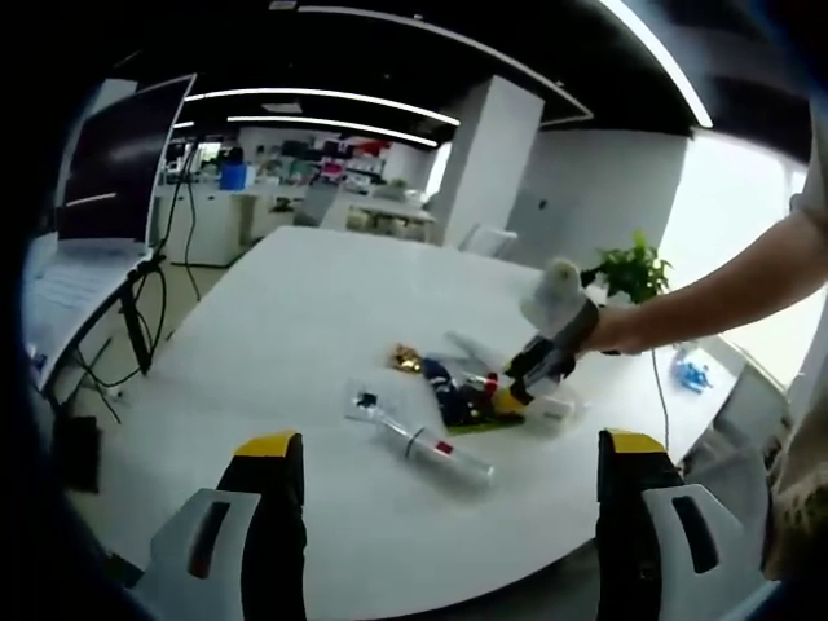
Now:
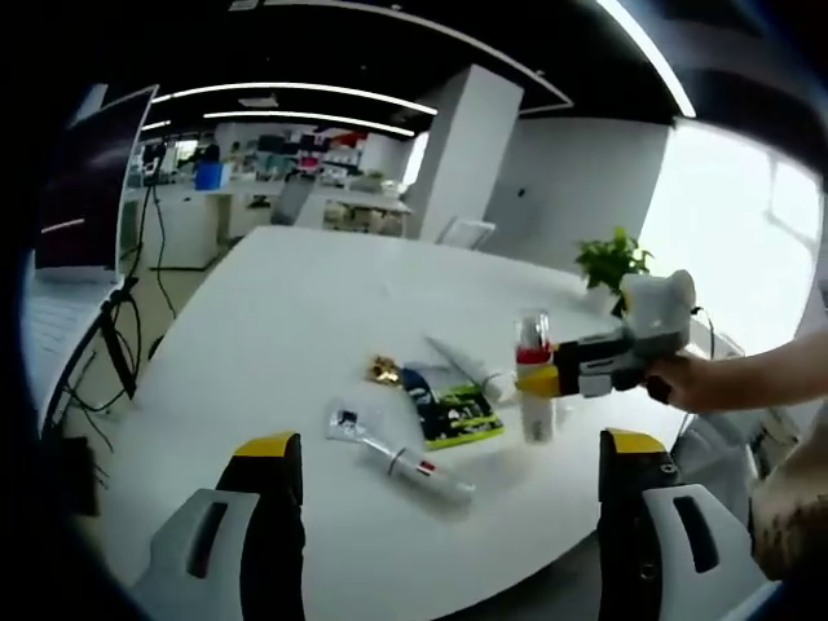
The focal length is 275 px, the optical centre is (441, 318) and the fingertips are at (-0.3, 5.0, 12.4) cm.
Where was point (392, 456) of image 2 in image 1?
[410, 437]
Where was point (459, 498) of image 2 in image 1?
[477, 481]
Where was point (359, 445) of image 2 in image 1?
[376, 426]
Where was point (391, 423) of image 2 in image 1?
[410, 407]
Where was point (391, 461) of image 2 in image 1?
[408, 442]
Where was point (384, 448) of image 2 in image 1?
[402, 429]
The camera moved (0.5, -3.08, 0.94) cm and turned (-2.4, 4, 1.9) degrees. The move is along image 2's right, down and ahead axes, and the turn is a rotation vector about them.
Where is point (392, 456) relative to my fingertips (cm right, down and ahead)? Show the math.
Match in image 1: (410, 437)
Lens distortion: too large to triangulate
Depth ≈ 24.3 cm
Right of the camera ≈ -4.9 cm
Down from the camera ≈ 13.5 cm
From the fingertips = (right, down, depth) - fingertips = (-4.9, 13.5, 24.3) - (-0.3, 5.0, 12.4) = (-4.6, 8.5, 11.9) cm
Is that point where the fingertips would close? no
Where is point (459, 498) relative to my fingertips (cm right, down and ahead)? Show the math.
Match in image 1: (477, 481)
Lens distortion: too large to triangulate
Depth ≈ 21.9 cm
Right of the camera ≈ 1.7 cm
Down from the camera ≈ 17.1 cm
From the fingertips = (right, down, depth) - fingertips = (1.7, 17.1, 21.9) - (-0.3, 5.0, 12.4) = (2.0, 12.1, 9.5) cm
Is that point where the fingertips would close? no
